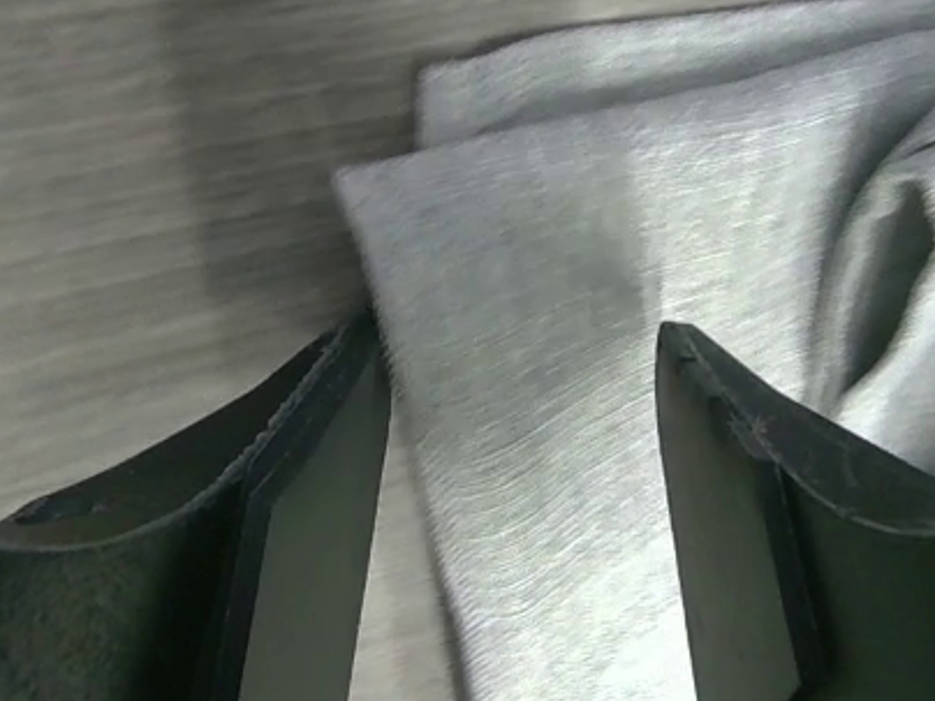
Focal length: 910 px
Lining my fingers up with the cloth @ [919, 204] takes a sideways move of 3 in right.
